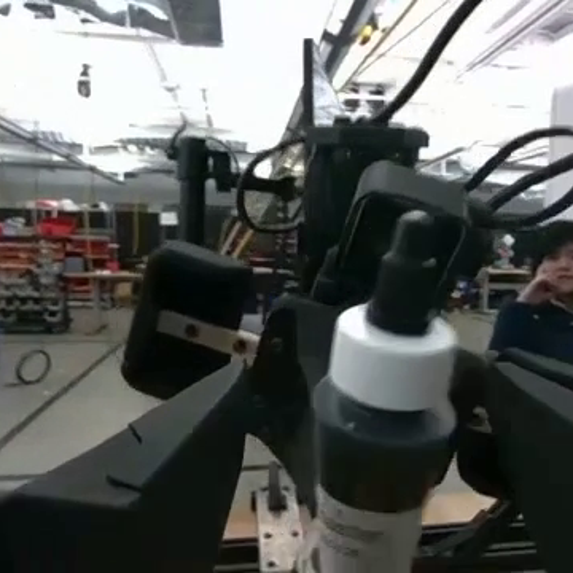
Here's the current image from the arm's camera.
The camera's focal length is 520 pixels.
I need the offset from my fingertips to the bottle at pixel <381, 406> along my own left/right, up/down and forward/back axes. (in metres) Answer in a sentence.
=> Getting the fingertips onto the bottle at pixel <381, 406> requires moving 0.002 m right, 0.005 m down and 0.001 m back.
tell me up or down in the wrist image to point at the white label at pixel <368, 540>
Answer in a sentence.
=> The gripper, to aim squarely at the white label at pixel <368, 540>, must move in the image down.
